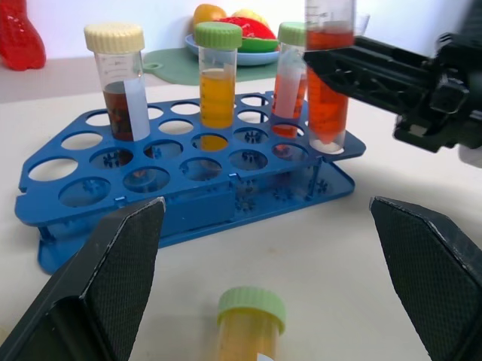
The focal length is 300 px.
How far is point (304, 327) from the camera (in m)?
0.159
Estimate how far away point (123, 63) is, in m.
0.191
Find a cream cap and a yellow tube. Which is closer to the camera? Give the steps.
Cream cap: pixel (114, 38), depth ≈ 17.9 cm
Yellow tube: pixel (247, 326), depth ≈ 13.6 cm
Compare the depths: 13.6 < 17.9
Answer: yellow tube
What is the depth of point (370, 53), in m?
0.172
